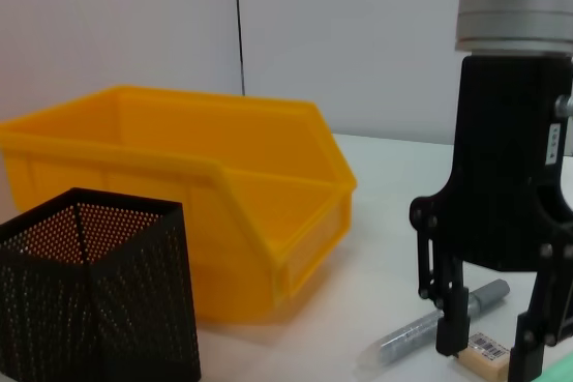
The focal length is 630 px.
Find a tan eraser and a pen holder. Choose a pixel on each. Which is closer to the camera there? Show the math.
Tan eraser: pixel (483, 357), depth ≈ 36.3 cm
Pen holder: pixel (97, 321), depth ≈ 28.0 cm
Depths: 28.0 < 36.3
Closer: pen holder
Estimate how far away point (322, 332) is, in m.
0.412
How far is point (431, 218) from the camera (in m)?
0.291
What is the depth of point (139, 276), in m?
0.301
